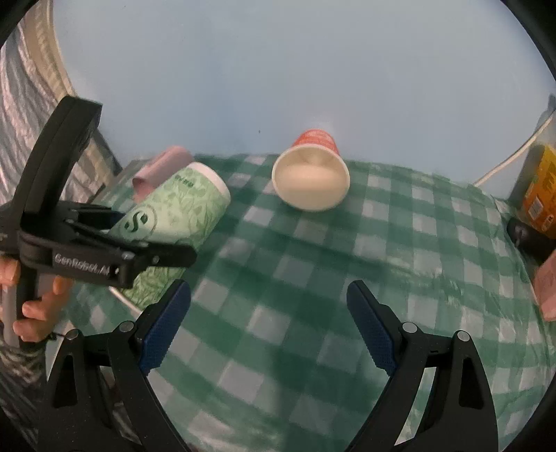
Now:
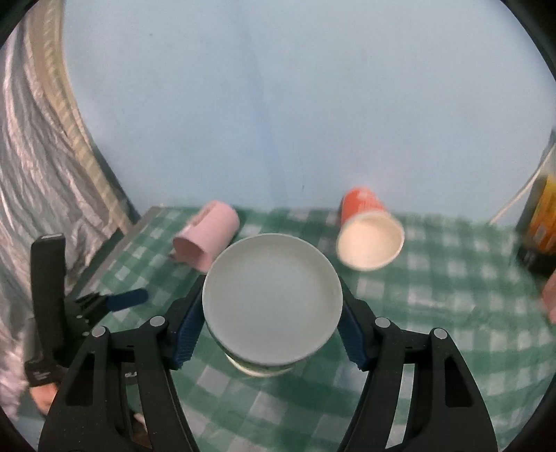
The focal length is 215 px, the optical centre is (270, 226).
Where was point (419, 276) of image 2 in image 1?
[373, 227]
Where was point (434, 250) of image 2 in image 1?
[398, 203]
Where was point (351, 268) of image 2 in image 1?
[290, 207]
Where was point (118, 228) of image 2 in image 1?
[103, 183]
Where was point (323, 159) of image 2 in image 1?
[275, 102]
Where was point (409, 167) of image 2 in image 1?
[369, 109]
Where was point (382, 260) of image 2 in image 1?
[326, 203]
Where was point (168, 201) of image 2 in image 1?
[145, 154]
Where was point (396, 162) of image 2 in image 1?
[353, 103]
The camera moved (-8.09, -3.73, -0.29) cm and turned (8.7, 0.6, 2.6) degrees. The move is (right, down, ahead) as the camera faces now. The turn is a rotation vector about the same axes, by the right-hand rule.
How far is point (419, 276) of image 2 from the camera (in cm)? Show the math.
Same point in image 1: (373, 227)
Lens distortion: too large to triangulate
Depth by eye ≈ 22.7 cm
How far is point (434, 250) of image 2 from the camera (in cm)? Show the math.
Same point in image 1: (398, 203)
Lens distortion: too large to triangulate
Depth by eye ≈ 24.8 cm
